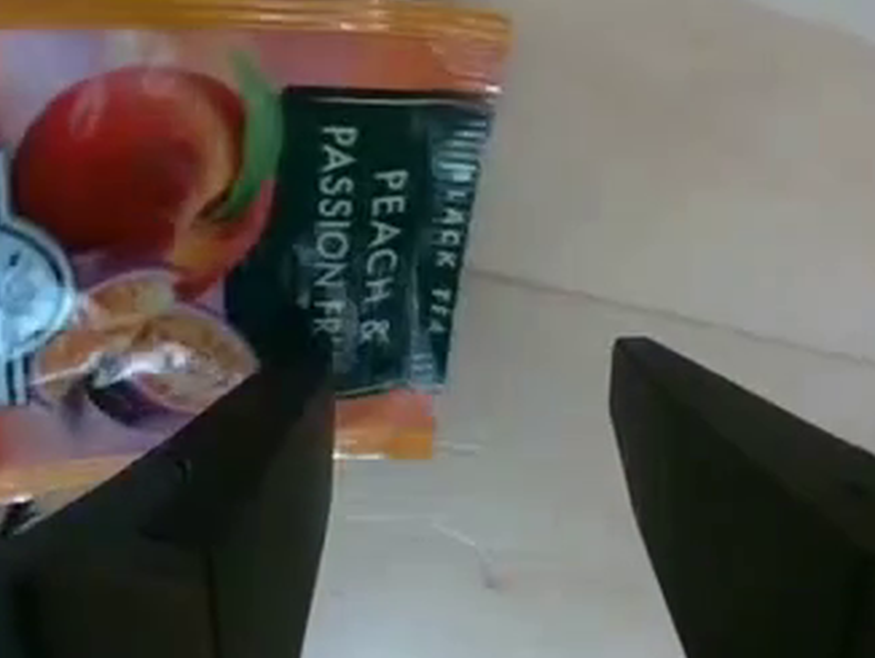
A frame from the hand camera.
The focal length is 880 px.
- Distance and direction, both horizontal and vertical, from the gripper's aim to the red-orange tea sachet at (111, 253)?
1) left: 40 millimetres, up: 20 millimetres 2) left: 40 millimetres, down: 20 millimetres 3) right: 40 millimetres, up: 20 millimetres 4) right: 40 millimetres, down: 20 millimetres
- 1
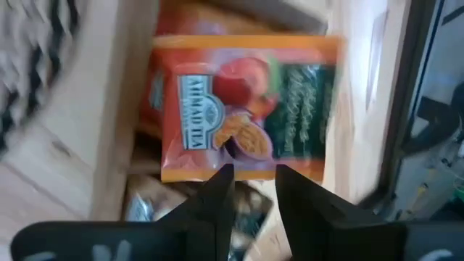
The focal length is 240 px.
- Distance and direction, both horizontal and vertical, from the gripper's aim to the orange-red sachet at (246, 101)?
1) left: 5 millimetres, up: 32 millimetres 2) left: 5 millimetres, down: 32 millimetres
- 1
